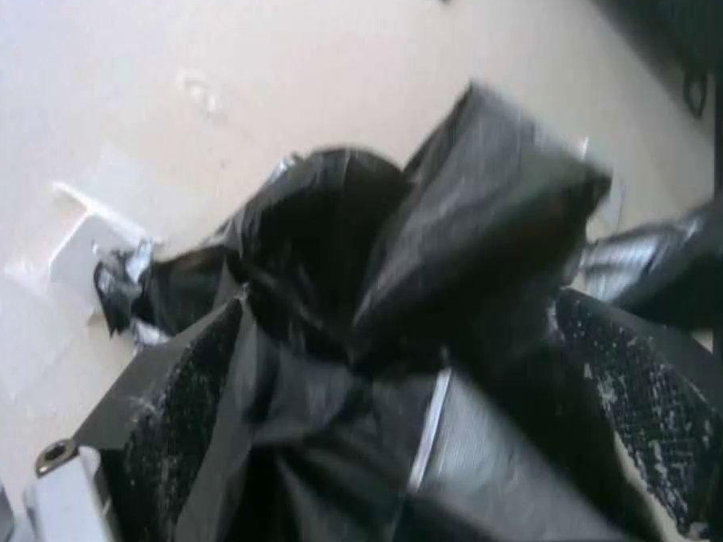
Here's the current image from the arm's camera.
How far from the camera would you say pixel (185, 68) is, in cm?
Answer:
30.8 centimeters.
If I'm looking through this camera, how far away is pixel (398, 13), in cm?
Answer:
41.5 centimeters.
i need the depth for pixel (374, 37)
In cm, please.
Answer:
39.6 centimeters.
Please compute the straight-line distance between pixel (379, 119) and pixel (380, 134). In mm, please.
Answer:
11 millimeters.
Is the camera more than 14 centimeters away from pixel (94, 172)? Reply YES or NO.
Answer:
YES.
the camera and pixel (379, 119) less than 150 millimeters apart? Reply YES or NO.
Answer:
NO.
